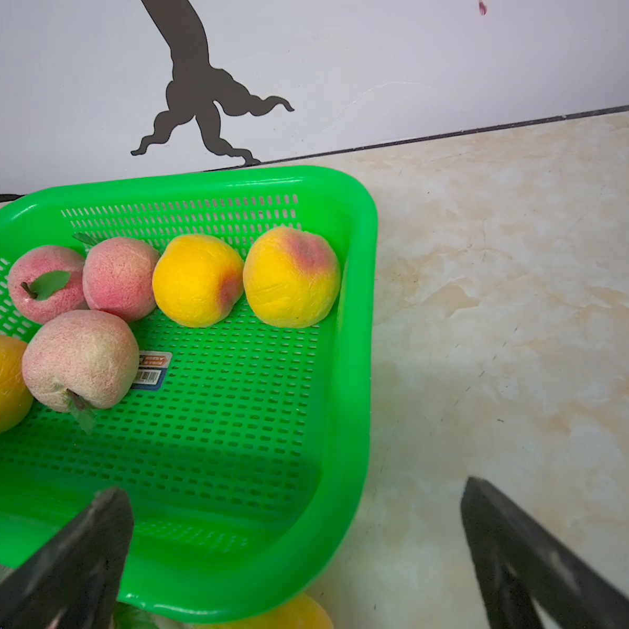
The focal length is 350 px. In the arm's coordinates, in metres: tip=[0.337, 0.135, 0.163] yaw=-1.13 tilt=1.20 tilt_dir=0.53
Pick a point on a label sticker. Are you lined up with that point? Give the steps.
Label sticker: at (155, 361)
Where the gripper would land, going straight down: (329, 548)
Error right in the picture ~ -0.161 m
Error up in the picture ~ 0.149 m
Picture right, in the arm's axes = (cos(yaw), sin(yaw)) = (cos(-1.13), sin(-1.13)) = (0.427, -0.904)
Picture up, in the arm's axes = (-sin(yaw), cos(yaw)) = (0.904, 0.427)
Move = error right * picture right + error up * picture up = -0.161 * (0.427, -0.904) + 0.149 * (0.904, 0.427) = (0.066, 0.209) m
Target = tip + move = (0.337, 0.135) + (0.066, 0.209) = (0.403, 0.344) m
Distance to move = sqrt(0.066**2 + 0.209**2) = 0.219 m
Lined up (within 0.02 m)? 0.219 >= 0.02, so no
